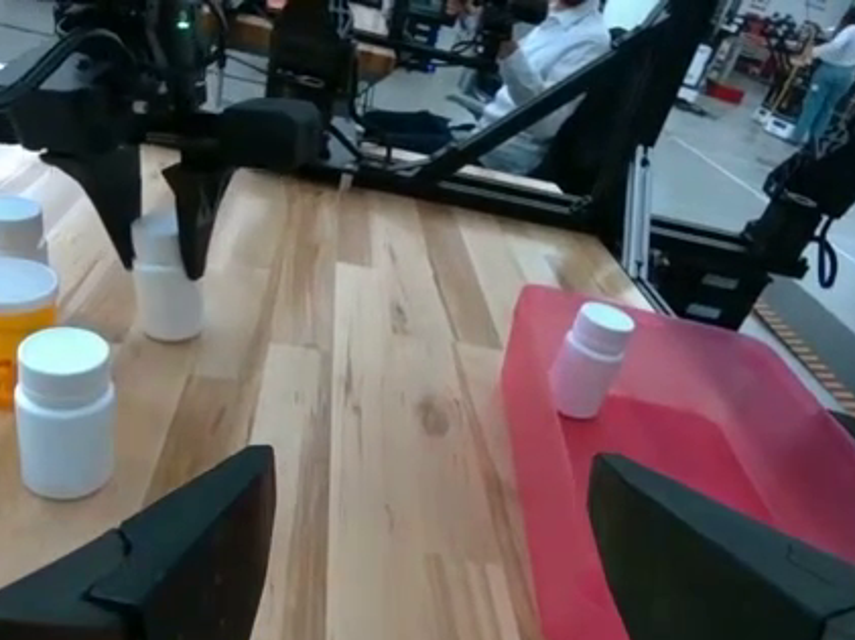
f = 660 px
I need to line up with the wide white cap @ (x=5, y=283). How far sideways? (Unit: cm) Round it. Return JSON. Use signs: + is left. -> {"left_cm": 19}
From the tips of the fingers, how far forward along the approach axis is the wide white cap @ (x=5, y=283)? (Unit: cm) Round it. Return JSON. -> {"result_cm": 21}
